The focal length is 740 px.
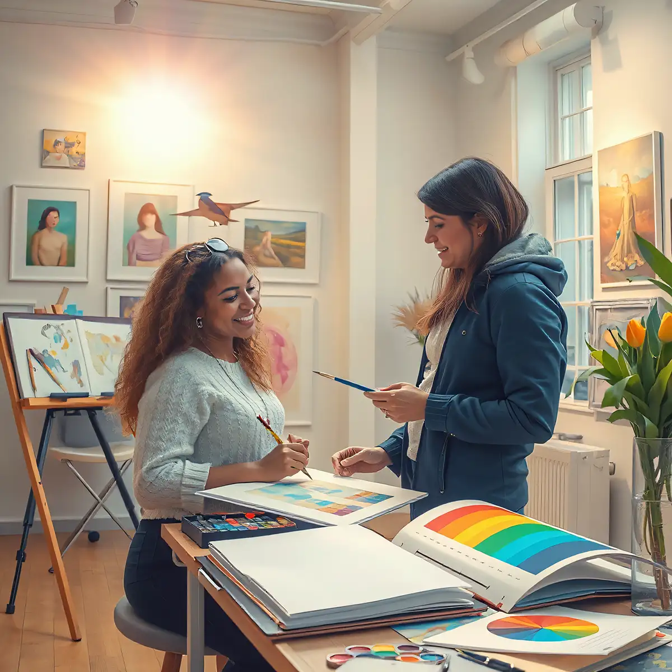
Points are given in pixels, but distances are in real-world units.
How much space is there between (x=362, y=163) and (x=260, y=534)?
4.34 metres

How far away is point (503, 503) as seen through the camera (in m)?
1.57

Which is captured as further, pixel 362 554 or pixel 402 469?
pixel 402 469

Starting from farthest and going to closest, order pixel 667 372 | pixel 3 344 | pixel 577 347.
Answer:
pixel 577 347 → pixel 3 344 → pixel 667 372

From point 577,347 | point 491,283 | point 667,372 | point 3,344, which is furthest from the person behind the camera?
point 577,347

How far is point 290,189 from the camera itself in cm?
536

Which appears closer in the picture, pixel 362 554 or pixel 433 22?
pixel 362 554

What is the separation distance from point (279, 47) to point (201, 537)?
15.7 ft

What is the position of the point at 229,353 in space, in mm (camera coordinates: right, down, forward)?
(-283, 47, 1987)

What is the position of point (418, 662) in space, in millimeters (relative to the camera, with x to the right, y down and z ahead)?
(85, 335, 764)

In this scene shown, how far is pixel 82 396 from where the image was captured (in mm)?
3740

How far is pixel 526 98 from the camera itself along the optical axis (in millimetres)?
4863

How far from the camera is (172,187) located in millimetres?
5086

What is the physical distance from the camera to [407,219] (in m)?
5.52

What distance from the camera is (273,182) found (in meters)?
5.32

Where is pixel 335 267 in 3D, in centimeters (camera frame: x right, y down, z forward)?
(-1, -50, 543)

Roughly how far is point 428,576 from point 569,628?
0.18m

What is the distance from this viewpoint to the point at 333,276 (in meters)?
5.43

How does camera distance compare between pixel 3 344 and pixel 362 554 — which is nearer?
pixel 362 554

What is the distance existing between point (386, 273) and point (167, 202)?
1631 mm

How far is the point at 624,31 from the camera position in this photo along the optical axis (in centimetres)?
383

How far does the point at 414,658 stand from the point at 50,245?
4.64m

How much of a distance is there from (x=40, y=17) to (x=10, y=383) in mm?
2675
